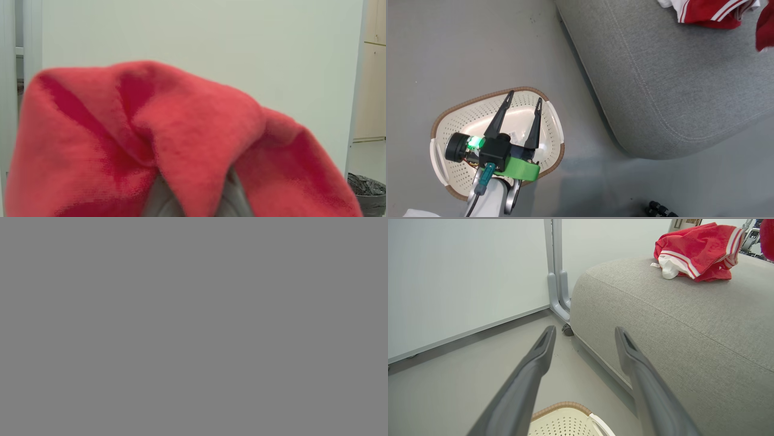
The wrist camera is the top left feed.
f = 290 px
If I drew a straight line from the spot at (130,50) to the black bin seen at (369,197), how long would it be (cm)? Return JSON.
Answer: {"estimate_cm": 102.1}
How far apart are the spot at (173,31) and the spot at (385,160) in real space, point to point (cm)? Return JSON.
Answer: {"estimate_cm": 299.9}
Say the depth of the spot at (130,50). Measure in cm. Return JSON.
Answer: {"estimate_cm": 66.8}
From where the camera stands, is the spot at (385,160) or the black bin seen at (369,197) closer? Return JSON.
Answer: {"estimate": "black bin seen at (369,197)"}
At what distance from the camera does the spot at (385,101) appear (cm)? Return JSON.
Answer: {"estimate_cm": 379.6}
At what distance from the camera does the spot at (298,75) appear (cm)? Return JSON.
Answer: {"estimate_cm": 90.1}
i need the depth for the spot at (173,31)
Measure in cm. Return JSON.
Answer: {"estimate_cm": 71.0}
